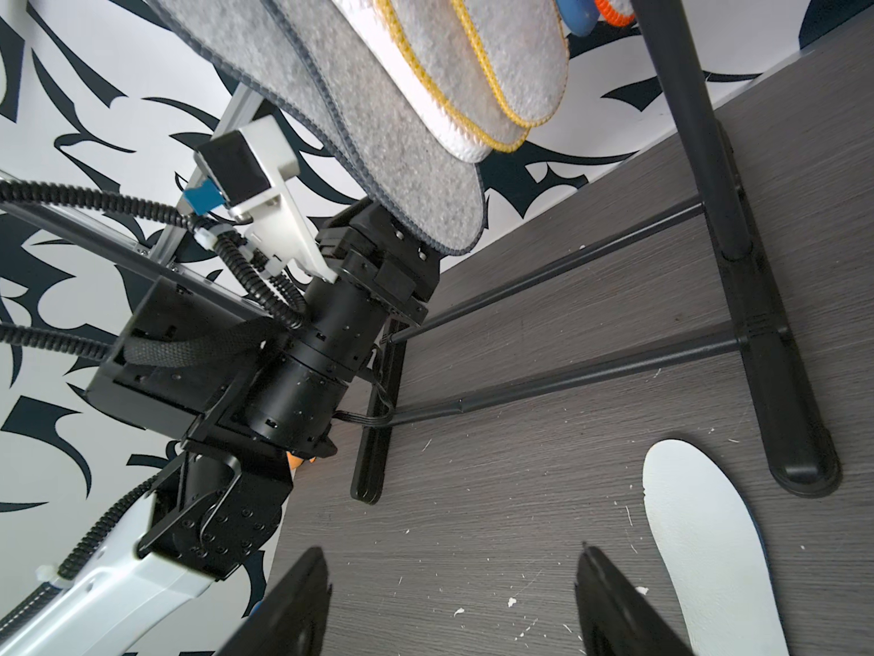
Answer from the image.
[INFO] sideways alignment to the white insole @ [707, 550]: 0.196 m right
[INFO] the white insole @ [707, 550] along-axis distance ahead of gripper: 0.143 m
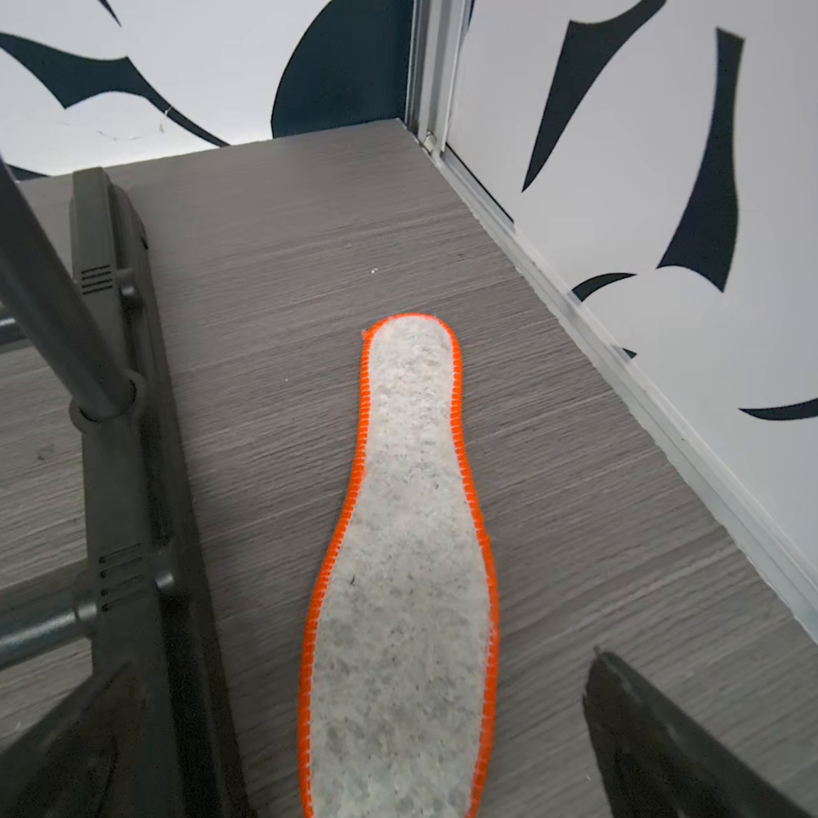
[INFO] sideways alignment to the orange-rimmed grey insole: 0.011 m right
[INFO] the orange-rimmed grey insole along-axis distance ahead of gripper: 0.082 m
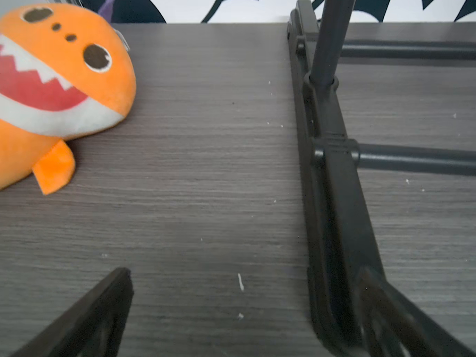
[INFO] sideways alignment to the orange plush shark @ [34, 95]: 0.159 m left
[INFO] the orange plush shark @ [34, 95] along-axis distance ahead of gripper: 0.118 m
